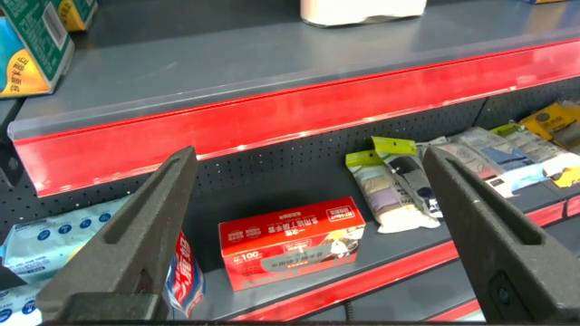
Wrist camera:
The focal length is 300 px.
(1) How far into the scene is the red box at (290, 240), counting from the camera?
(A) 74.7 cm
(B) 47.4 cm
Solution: B
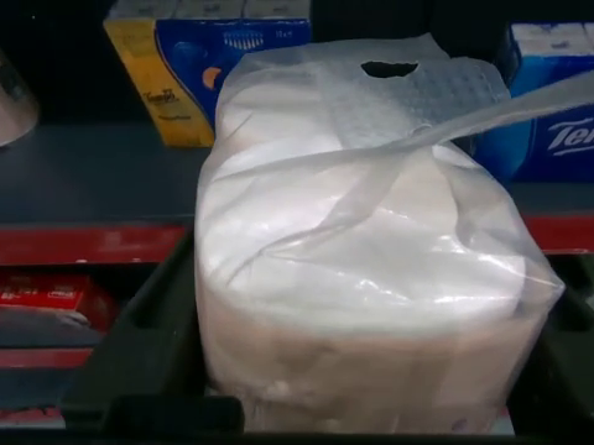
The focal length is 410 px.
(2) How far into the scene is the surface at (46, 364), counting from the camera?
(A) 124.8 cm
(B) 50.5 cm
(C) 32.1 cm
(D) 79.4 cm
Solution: D
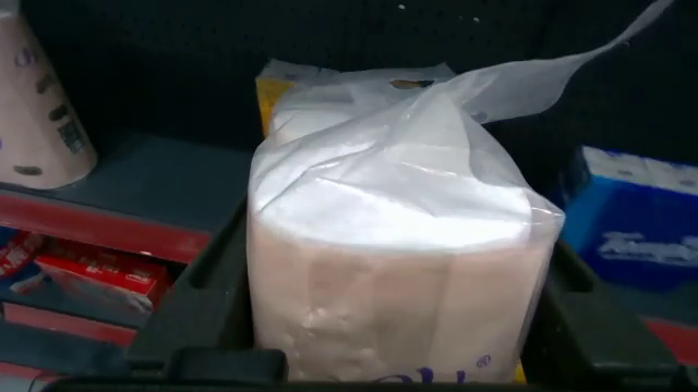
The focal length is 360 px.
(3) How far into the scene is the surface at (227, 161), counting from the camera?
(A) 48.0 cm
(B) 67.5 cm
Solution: A
